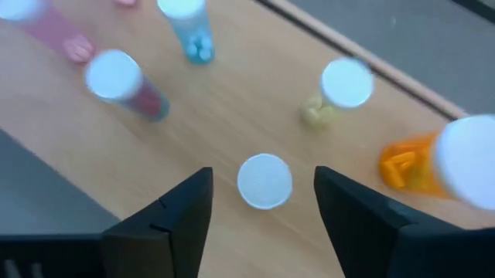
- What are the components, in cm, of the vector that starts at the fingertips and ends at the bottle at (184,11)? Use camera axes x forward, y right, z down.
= (2.4, -4.2, -8.5)
